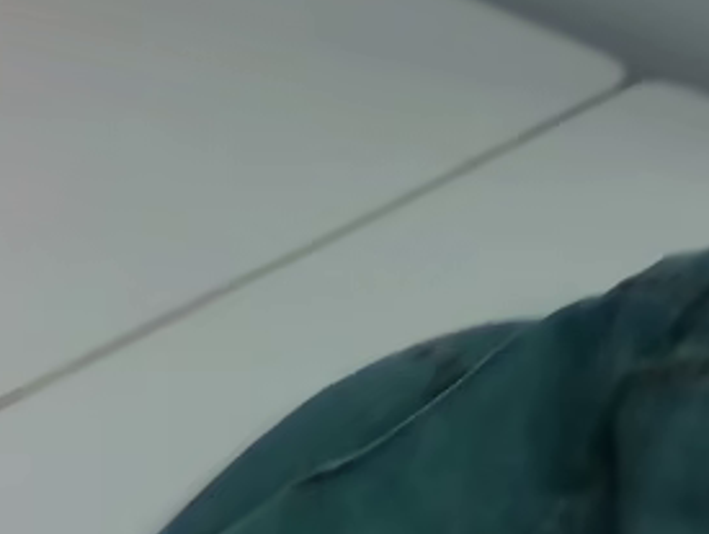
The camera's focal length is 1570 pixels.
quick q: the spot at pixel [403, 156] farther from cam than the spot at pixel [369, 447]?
yes
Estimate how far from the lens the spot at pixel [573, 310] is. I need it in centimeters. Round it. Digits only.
48
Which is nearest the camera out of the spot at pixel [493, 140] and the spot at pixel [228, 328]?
spot at pixel [228, 328]
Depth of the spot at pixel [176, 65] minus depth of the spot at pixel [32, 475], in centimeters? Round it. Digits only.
28
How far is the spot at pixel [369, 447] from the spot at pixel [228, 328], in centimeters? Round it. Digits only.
13
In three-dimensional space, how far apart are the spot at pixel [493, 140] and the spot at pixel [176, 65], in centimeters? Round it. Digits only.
15
